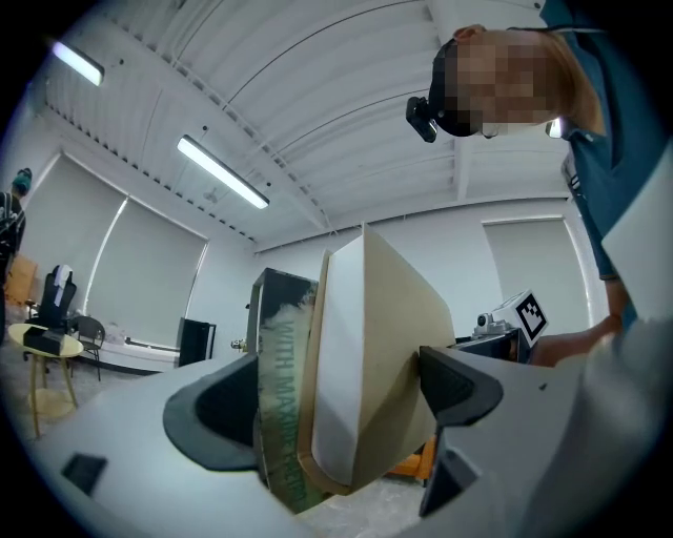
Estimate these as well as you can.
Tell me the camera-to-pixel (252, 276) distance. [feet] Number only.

10.7

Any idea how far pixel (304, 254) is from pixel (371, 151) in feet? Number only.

6.1

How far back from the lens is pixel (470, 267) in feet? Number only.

4.8

